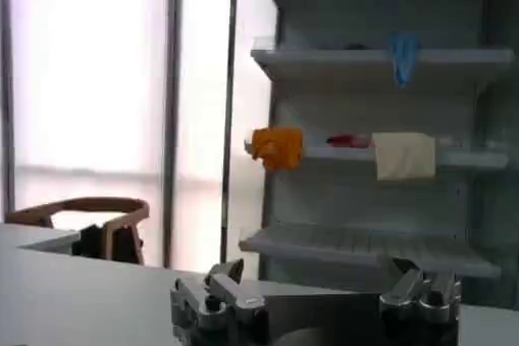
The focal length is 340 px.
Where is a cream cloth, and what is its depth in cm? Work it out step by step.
Position in the image: (406, 158)
Edges: (375, 156), (434, 156)
Span in the image = 434 - 375 = 59 px
True span ≈ 19.1 cm
Depth = focal length × true span / span in the image = 340 × 19.1 / 59 = 110.1 cm
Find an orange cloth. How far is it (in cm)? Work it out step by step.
Position in the image: (276, 142)
Edges: (253, 148), (302, 148)
Span in the image = 302 - 253 = 49 px
True span ≈ 17.7 cm
Depth = focal length × true span / span in the image = 340 × 17.7 / 49 = 122.8 cm
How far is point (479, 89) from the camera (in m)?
1.379
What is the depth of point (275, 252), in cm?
121.6
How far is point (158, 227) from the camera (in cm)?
202.6
